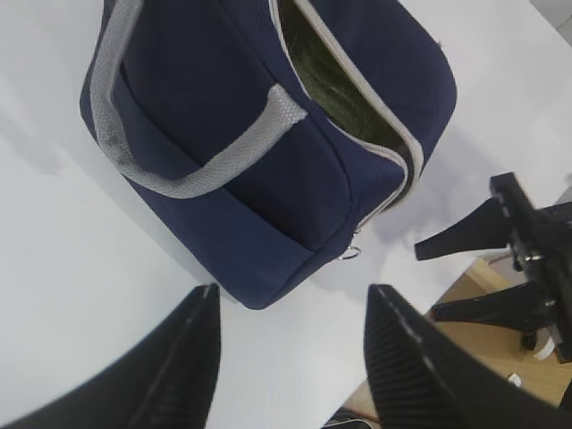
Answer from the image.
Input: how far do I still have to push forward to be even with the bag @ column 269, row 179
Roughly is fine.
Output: 12 centimetres.
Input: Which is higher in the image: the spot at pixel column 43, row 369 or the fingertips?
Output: The fingertips.
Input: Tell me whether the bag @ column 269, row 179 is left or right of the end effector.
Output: Left.
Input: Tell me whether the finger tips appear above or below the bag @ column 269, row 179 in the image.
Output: Below.
